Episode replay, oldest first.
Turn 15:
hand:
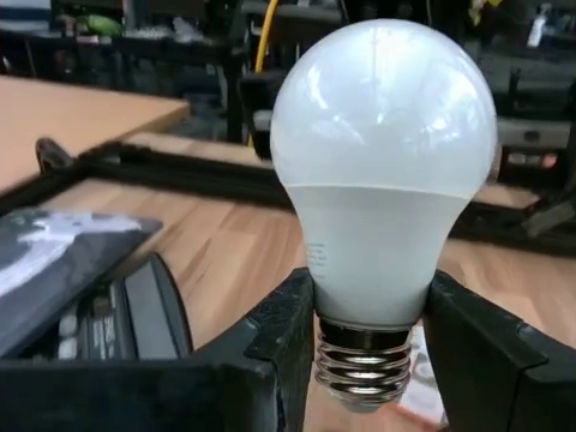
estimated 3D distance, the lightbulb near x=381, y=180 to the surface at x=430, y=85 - 22 mm
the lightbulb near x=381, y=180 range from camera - 79 mm
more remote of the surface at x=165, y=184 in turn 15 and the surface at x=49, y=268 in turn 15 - the surface at x=165, y=184 in turn 15
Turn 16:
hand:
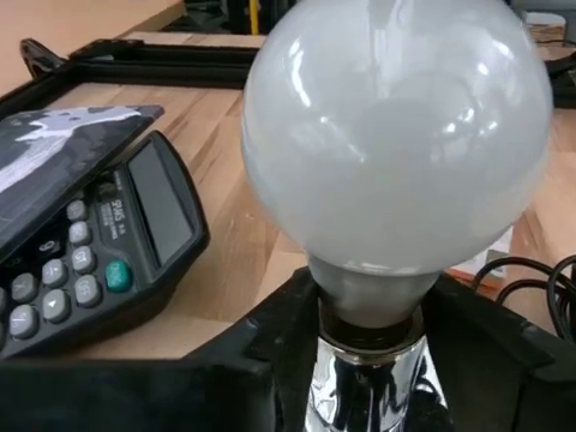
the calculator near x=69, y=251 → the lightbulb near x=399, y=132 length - 202 mm
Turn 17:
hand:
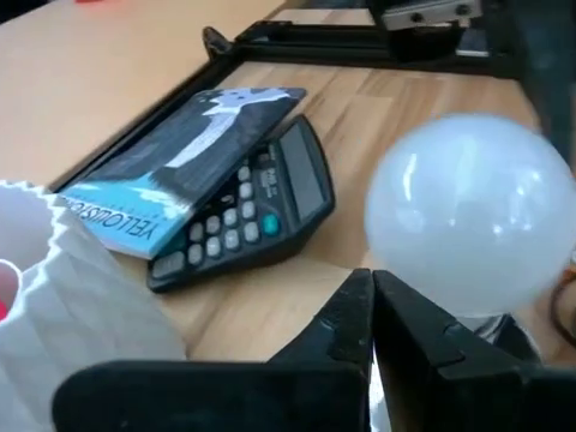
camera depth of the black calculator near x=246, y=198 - 286 mm
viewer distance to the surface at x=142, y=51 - 651 mm
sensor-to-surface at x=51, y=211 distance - 162 mm
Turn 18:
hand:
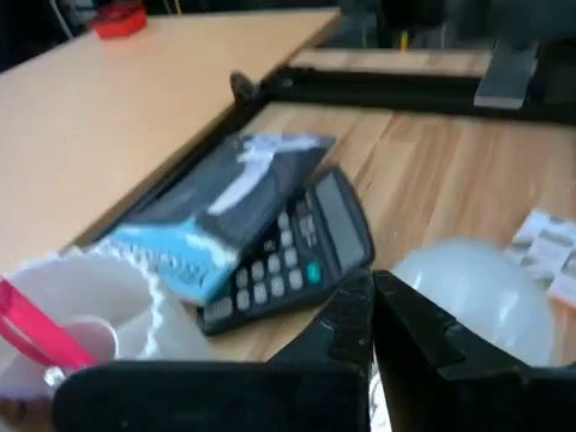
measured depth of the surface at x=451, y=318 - 71 mm
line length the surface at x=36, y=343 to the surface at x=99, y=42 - 1047 mm
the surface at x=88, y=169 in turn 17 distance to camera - 376 mm
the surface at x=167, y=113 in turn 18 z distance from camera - 614 mm
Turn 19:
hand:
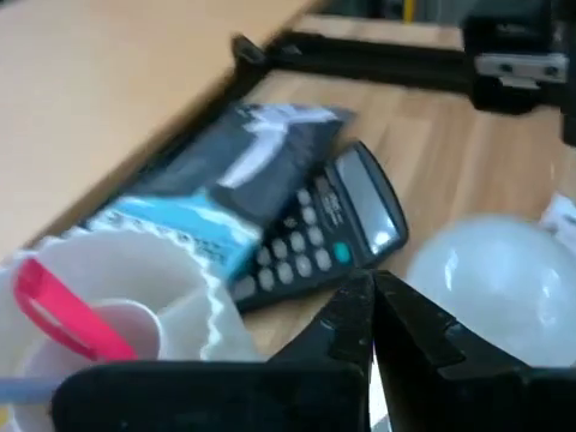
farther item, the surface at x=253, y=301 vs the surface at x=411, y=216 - the surface at x=411, y=216
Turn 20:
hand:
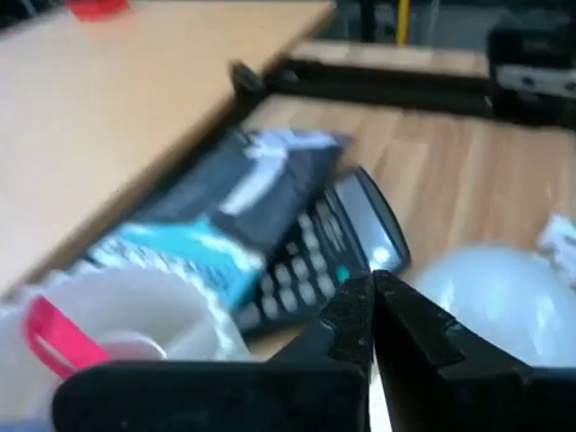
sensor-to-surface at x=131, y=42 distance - 806 mm
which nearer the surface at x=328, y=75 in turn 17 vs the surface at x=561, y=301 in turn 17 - the surface at x=561, y=301 in turn 17
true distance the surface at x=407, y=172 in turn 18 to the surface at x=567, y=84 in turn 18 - 182 mm
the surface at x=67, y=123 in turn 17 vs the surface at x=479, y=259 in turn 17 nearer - the surface at x=479, y=259 in turn 17
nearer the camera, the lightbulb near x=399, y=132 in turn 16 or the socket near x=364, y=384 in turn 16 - the lightbulb
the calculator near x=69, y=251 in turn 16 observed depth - 209 mm
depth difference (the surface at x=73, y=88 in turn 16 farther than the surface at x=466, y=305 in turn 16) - 354 mm
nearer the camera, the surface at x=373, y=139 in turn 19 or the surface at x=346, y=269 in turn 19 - the surface at x=346, y=269 in turn 19
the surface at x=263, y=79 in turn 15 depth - 223 mm
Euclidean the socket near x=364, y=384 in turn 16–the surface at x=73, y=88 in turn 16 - 449 mm
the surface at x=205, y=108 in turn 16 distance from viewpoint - 380 mm
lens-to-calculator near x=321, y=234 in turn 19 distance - 281 mm
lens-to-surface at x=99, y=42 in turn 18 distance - 1031 mm
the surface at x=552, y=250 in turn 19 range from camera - 114 mm
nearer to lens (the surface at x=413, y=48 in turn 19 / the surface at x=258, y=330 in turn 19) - the surface at x=258, y=330 in turn 19
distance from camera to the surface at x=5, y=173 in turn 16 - 266 mm
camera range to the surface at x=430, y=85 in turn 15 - 77 mm
